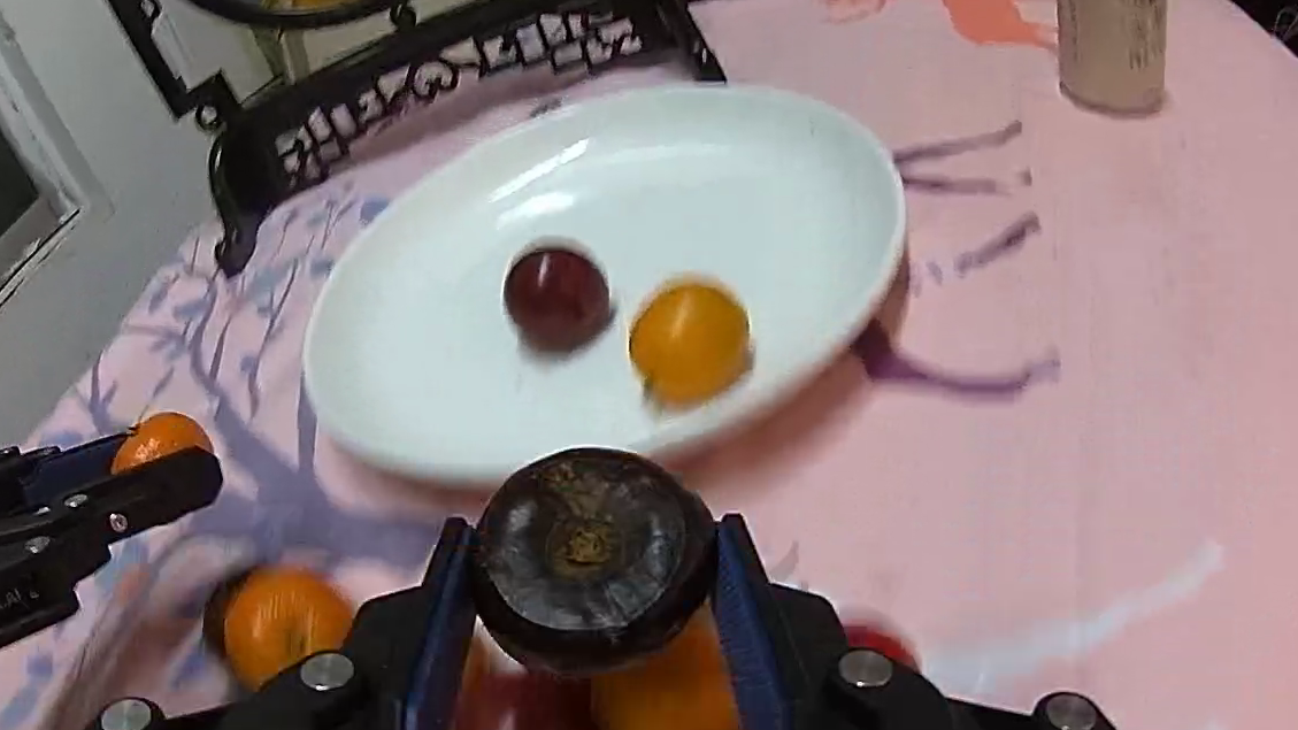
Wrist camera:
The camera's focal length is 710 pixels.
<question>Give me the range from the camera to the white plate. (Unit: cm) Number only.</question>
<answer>30.7</answer>
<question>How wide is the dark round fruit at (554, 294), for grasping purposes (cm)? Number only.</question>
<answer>3.7</answer>
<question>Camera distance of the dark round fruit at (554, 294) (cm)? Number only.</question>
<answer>25.9</answer>
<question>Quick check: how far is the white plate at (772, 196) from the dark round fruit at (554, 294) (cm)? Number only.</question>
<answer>11.7</answer>
